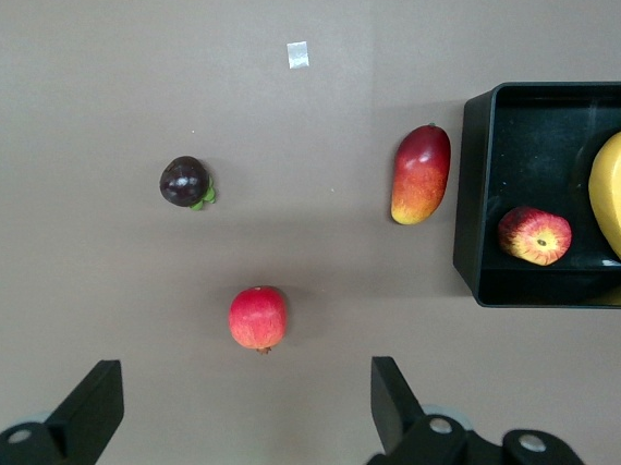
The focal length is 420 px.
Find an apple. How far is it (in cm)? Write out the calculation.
Position in the image: (535, 235)
Edges: (525, 261), (542, 210)
Apparent size = √((542 - 525)² + (261 - 210)²) = 54 px
True size ≈ 6.2 cm
Depth = focal length · true size / apparent size = 420 · 6.2 / 54 = 48.2 cm
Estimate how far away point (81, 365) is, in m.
0.62
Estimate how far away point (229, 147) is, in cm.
54.5
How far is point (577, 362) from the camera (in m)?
0.58
